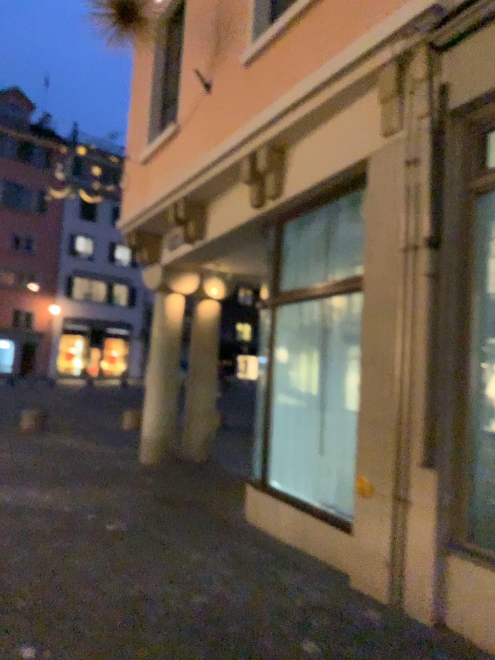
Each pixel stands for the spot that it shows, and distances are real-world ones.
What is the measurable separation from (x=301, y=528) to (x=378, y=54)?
343 centimetres

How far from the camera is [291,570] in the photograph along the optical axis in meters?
3.81

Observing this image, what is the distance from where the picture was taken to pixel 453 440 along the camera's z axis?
3.17m

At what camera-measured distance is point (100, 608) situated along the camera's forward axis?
3023mm

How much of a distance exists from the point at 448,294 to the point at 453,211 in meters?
0.48

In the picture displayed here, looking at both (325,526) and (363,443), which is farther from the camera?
(325,526)

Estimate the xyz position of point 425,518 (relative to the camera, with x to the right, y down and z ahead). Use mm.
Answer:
(991, 1083, 3092)

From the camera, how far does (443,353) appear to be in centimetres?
314

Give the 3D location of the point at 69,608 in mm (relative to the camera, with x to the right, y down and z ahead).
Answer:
(-956, 1544, 3016)

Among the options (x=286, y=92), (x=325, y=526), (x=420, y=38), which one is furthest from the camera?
(x=286, y=92)

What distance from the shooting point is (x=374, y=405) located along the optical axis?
3.50 m

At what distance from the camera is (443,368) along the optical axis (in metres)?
3.14

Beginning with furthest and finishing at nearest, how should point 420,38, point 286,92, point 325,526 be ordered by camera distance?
point 286,92, point 325,526, point 420,38

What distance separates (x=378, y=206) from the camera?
3.66 metres

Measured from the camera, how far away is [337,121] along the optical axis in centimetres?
422

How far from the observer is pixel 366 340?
3615mm

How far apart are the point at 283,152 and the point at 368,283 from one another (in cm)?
181

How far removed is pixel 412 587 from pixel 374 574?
11.7 inches

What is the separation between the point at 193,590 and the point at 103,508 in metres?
1.92

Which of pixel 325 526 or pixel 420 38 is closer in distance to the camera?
pixel 420 38

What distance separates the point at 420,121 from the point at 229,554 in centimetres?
319

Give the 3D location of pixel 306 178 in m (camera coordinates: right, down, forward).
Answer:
(0.49, -1.19, 4.58)
